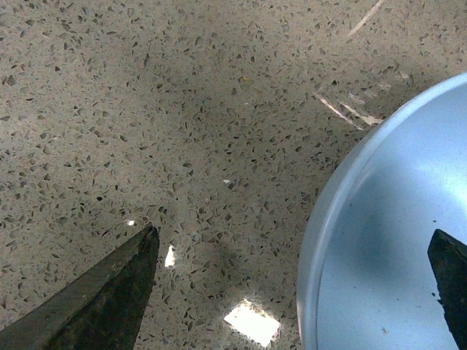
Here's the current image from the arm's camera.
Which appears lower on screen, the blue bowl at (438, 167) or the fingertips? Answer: The fingertips.
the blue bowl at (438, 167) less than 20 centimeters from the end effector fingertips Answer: Yes.
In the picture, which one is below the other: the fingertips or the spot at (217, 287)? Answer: The spot at (217, 287).
